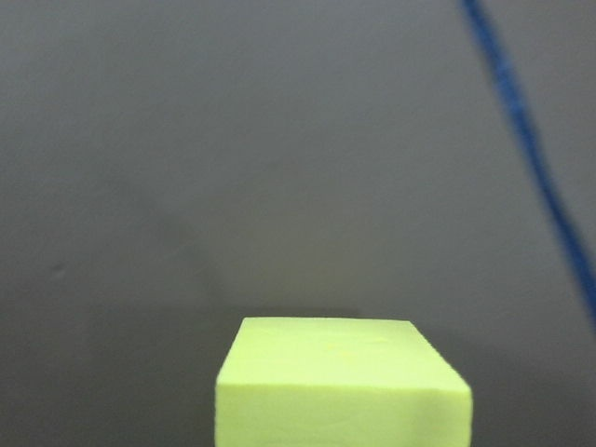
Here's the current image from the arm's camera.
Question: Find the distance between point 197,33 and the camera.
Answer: About 0.173 m

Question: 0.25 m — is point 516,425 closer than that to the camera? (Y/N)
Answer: Y

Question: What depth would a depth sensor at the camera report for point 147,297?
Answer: About 0.174 m

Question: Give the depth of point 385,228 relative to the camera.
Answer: About 0.180 m

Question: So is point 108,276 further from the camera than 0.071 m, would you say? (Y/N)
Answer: Y

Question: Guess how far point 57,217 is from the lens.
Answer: About 0.171 m

